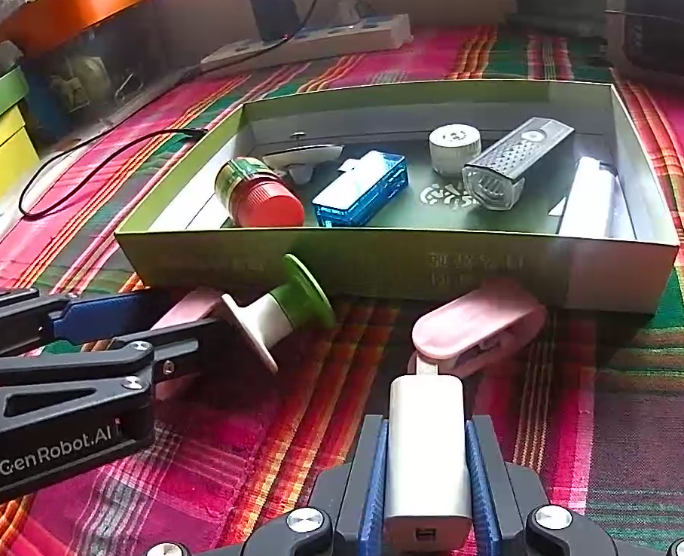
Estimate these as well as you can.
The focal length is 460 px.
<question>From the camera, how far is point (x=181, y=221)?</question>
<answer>Approximately 25.4 cm</answer>
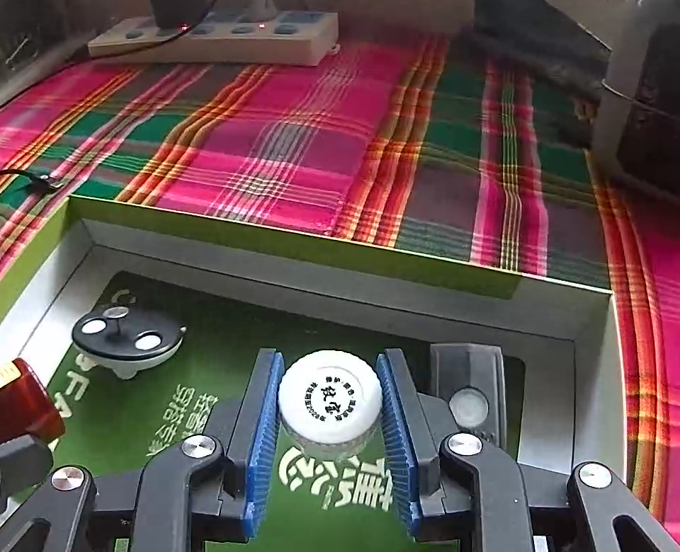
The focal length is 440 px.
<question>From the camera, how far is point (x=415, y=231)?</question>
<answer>Approximately 20.8 cm</answer>
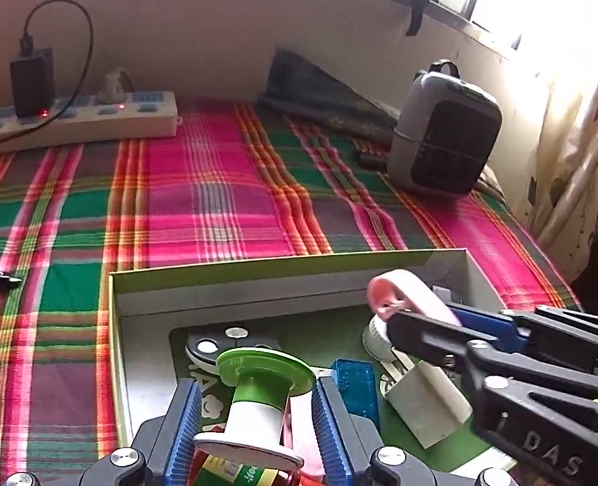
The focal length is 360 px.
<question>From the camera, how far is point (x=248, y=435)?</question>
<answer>Approximately 8.9 cm</answer>
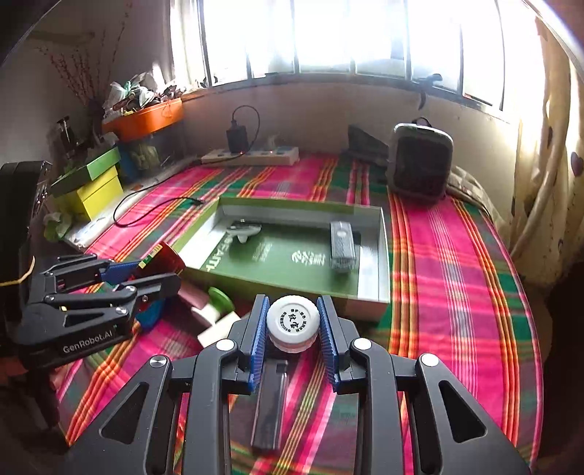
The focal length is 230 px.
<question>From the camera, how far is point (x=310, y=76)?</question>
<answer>Approximately 43.8 cm</answer>
